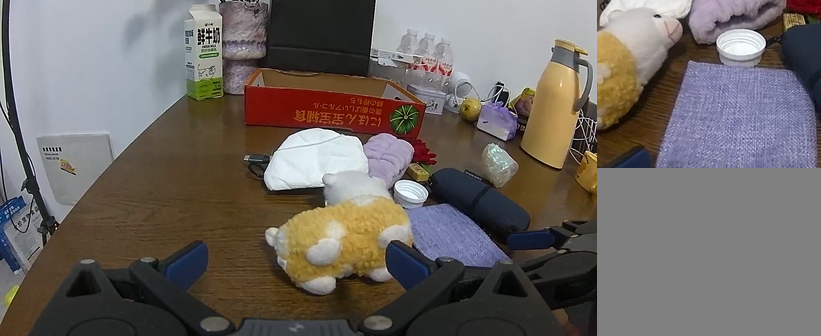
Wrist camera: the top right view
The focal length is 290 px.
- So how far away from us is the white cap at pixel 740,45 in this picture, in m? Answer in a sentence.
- The image puts the white cap at pixel 740,45 at a depth of 0.236 meters.
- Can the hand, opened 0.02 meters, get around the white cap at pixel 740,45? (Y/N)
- N
